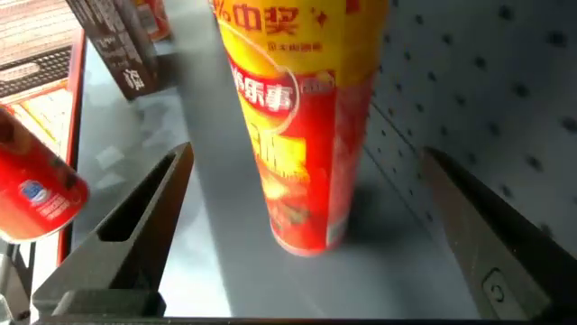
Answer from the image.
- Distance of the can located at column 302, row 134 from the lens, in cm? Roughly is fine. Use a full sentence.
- The distance from the camera to the can located at column 302, row 134 is 14 centimetres.
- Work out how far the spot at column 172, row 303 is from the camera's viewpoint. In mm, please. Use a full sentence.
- Looking through the camera, the spot at column 172, row 303 is about 233 millimetres away.
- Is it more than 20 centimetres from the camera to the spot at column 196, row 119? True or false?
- true
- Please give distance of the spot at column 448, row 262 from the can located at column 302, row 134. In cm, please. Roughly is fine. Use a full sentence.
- As the crow flies, the spot at column 448, row 262 to the can located at column 302, row 134 is 19 centimetres.
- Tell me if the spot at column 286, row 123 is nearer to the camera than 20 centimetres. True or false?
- true
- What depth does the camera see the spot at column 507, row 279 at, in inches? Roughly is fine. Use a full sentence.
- Looking through the camera, the spot at column 507, row 279 is about 3 inches away.
